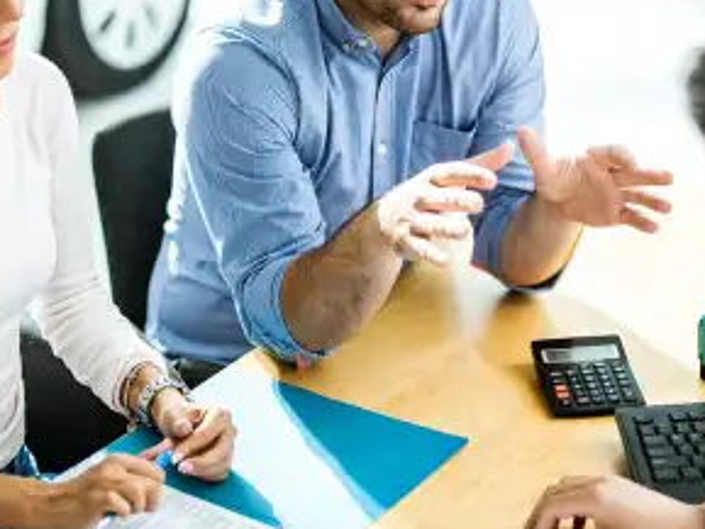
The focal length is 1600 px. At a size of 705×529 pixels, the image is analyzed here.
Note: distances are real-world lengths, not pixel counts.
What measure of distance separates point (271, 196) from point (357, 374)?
28cm

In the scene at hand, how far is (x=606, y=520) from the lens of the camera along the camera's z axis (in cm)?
170

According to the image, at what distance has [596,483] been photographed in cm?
173

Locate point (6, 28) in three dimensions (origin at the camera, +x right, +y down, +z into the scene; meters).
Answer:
(-0.42, -0.29, 1.98)

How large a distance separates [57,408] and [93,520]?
563 mm

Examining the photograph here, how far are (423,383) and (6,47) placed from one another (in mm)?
667

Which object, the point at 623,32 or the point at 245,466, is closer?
the point at 245,466

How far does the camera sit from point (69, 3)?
4.29 meters

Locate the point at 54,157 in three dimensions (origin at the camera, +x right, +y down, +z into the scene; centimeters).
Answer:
(-40, -15, 219)

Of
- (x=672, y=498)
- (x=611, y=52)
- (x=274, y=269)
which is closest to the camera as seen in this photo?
(x=672, y=498)

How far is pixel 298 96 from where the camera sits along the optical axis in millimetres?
2255

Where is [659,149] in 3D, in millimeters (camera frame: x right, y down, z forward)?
(809, -301, 4163)

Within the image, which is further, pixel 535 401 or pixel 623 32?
pixel 623 32

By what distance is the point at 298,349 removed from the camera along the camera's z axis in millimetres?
2080

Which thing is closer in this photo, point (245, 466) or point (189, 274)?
point (245, 466)

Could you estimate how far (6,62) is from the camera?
200 centimetres

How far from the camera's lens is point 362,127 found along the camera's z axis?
7.68 feet

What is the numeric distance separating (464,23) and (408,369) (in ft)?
1.89

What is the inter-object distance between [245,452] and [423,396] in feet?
0.79

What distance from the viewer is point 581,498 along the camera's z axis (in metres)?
1.72

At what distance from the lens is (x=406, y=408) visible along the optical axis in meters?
2.01

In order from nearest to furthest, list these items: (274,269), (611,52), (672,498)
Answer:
(672,498) → (274,269) → (611,52)

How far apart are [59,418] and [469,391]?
24.7 inches
